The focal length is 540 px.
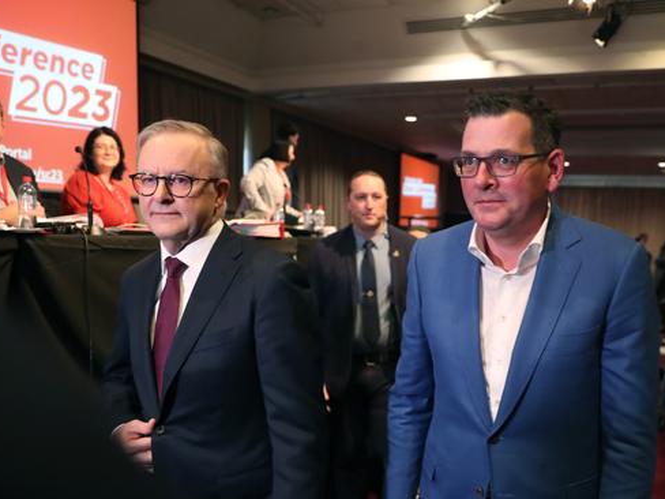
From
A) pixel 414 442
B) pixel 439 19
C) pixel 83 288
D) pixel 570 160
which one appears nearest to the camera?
pixel 414 442

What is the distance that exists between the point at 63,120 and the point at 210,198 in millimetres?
3963

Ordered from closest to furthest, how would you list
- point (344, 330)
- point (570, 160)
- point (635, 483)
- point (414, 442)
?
point (635, 483) → point (414, 442) → point (344, 330) → point (570, 160)

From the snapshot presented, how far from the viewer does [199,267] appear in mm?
1459

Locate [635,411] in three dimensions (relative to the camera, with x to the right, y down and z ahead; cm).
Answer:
(69, 37, 121)

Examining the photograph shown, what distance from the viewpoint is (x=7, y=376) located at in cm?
21

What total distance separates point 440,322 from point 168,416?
0.74 metres

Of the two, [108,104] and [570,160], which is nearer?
[108,104]

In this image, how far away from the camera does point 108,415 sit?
0.22 m

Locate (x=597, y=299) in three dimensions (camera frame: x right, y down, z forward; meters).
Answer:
(0.61, 0.11, 1.24)

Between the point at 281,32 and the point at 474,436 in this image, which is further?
the point at 281,32

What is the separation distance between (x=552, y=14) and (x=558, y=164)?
578 cm

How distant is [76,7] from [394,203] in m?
8.78

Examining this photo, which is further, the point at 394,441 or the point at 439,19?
the point at 439,19

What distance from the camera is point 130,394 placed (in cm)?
154

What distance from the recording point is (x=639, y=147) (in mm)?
12093

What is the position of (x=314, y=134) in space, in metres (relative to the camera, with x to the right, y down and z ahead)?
(-0.33, -2.10, 9.79)

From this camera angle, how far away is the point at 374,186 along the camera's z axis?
301cm

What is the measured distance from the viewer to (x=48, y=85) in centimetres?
463

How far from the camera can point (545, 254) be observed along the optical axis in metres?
1.33

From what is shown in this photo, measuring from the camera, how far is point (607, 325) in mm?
1238

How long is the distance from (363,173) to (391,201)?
9704 millimetres

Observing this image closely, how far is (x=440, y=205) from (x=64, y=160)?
40.2 ft
